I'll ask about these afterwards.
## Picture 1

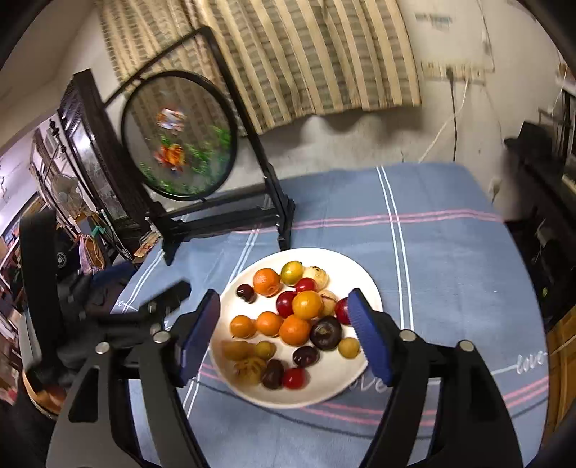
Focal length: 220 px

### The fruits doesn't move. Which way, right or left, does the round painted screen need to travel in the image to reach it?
right

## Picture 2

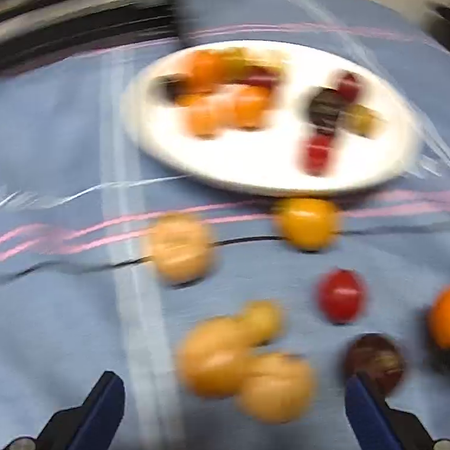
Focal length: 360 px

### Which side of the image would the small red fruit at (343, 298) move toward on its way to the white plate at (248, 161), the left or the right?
left

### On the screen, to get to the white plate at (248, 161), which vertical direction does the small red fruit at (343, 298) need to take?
up

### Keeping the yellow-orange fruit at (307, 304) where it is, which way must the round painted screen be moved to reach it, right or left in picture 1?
right

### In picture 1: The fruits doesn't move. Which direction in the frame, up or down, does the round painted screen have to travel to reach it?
down

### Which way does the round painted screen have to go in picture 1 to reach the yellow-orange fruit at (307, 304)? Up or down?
down

